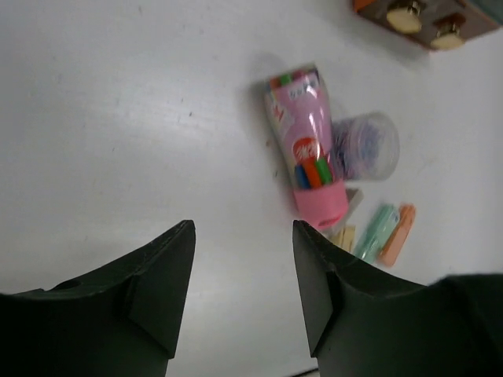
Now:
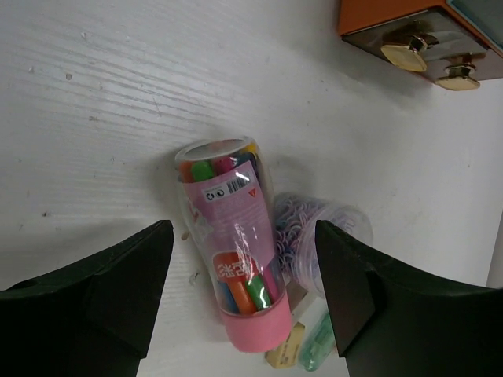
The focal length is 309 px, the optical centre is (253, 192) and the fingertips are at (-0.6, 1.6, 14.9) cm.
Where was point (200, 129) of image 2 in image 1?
[276, 67]
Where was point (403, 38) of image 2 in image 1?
[402, 3]
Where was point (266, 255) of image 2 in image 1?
[328, 144]
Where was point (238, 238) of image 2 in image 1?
[311, 126]
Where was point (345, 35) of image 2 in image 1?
[360, 11]
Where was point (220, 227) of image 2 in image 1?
[299, 117]
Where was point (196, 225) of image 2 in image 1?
[281, 123]
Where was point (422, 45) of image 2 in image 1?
[416, 10]
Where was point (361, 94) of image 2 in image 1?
[374, 54]
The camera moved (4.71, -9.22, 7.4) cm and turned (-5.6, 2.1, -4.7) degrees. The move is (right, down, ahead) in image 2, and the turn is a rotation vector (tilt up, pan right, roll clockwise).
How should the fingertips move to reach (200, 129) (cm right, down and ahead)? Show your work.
In image 1: (276, 67)
Lens distortion: small
Corrected for the turn = (276, 67) rotated by (5.6, -2.1, 4.7) degrees = (277, 33)
Disparity in y = 33 - 129 = -96 px
Pixels from centre = 33 - 192 = -159 px
Depth = (focal length * move down - pixels from centre * move ahead) / disparity = (309 * (-9.22) - (-159) * 7.4) / (-96) = (-2848.98 - (-1176.6)) / (-96) = -1672.38 / (-96) = 17.4 cm
Right of the camera = (x - centre x) * depth / focal length = (200 - 253) * 17.4 / 309 = -3.0 cm
Down from the camera = (y - centre y) * depth / focal length = (129 - 192) * 17.4 / 309 = -3.5 cm
From the fingertips = (right, down, depth) - fingertips = (-3.0, -3.5, 17.4) - (-0.6, 1.6, 14.9) = (-2.4, -5.1, 2.5) cm
Between the fingers? no
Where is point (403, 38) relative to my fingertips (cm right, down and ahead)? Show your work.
In image 1: (402, 3)
Lens distortion: small
Corrected for the turn = (402, 3) rotated by (5.6, -2.1, 4.7) degrees = (414, -24)
Disparity in y = -24 - 38 = -62 px
Pixels from centre = -24 - 192 = -216 px
Depth = (focal length * move down - pixels from centre * move ahead) / disparity = (309 * (-9.22) - (-216) * 7.4) / (-62) = (-2848.98 - (-1598.4)) / (-62) = -1250.58 / (-62) = 20.2 cm
Right of the camera ~ 9.9 cm
Down from the camera ~ -10.3 cm
From the fingertips = (right, down, depth) - fingertips = (9.9, -10.3, 20.2) - (-0.6, 1.6, 14.9) = (10.5, -11.9, 5.3) cm
Between the fingers? no
